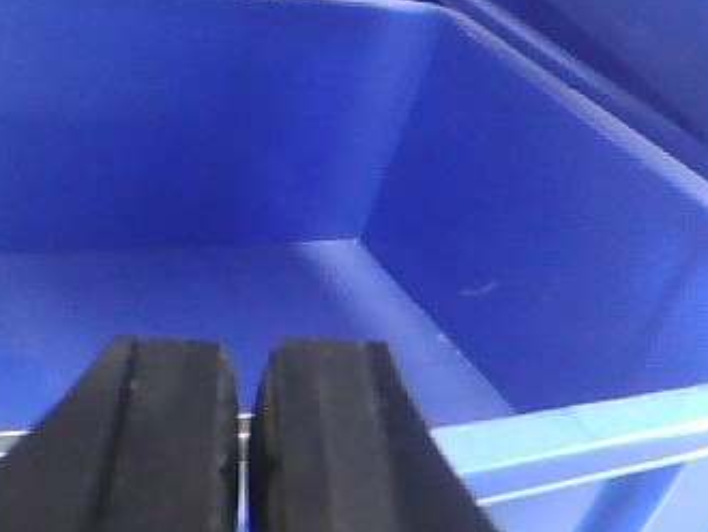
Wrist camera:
the point at [642, 357] camera range:
55 centimetres
farther from lens, the point at [694, 71] or the point at [700, 237]:
the point at [694, 71]
lens-to-point at [63, 202] distance:
57 centimetres
Distance (the point at [194, 95], the point at [642, 357]):
27 centimetres
depth at the point at [194, 95]:
59 centimetres
true distance the point at [700, 237] to the point at [438, 176]:
19 centimetres
foreground pick, the point at [638, 207] vs the point at [438, 176]:
the point at [638, 207]
Euclidean distance the point at [63, 202] to the point at [694, 71]:
38 centimetres
